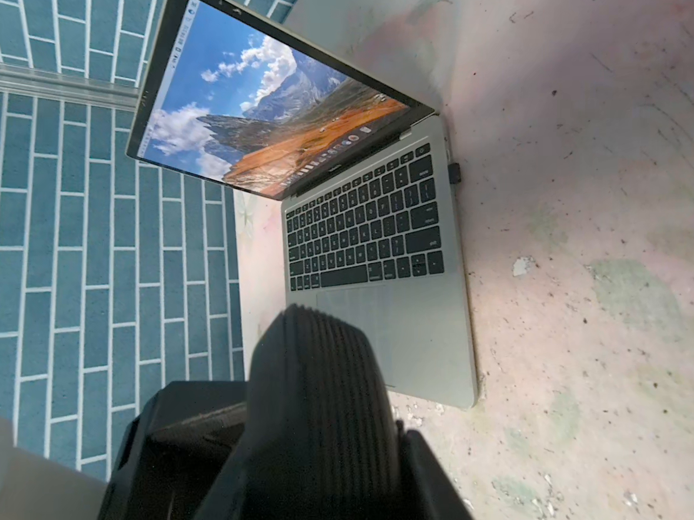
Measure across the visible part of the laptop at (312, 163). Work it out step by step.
Actual size ≈ 28.3 cm
Opposite edges: (157, 31), (466, 295)
Size in pixels = √((466 - 157)² + (295 - 31)²) = 406 px
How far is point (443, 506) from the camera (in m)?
0.069
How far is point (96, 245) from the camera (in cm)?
68.3
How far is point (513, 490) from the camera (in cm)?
26.9
